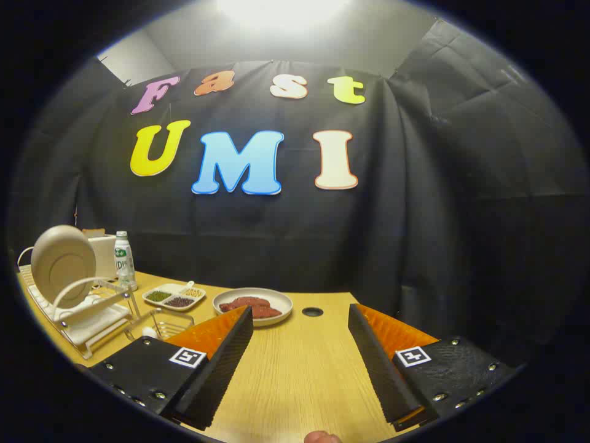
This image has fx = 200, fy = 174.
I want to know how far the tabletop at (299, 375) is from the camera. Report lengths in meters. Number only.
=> 0.206
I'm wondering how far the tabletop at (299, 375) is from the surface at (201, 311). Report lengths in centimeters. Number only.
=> 30.9
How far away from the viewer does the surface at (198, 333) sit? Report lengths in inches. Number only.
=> 3.5
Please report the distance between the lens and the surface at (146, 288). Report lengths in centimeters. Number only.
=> 46.9
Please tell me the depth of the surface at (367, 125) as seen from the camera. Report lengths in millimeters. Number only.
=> 767
